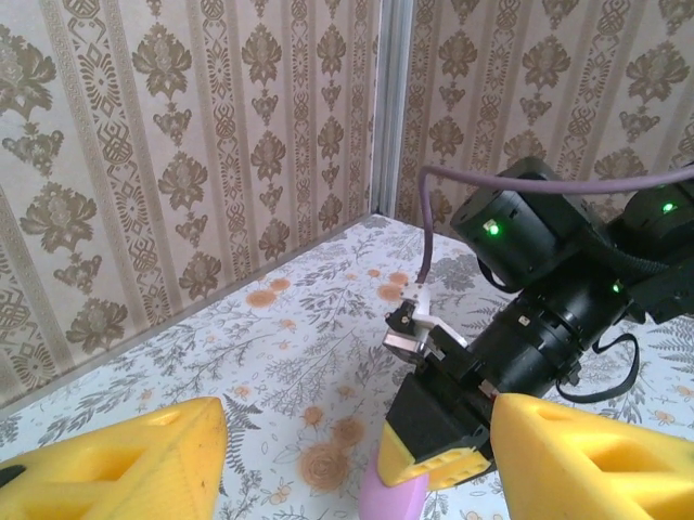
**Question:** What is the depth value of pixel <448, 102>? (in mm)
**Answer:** About 732 mm

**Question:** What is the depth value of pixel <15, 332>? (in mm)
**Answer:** About 423 mm

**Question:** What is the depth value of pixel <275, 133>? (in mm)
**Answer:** About 614 mm

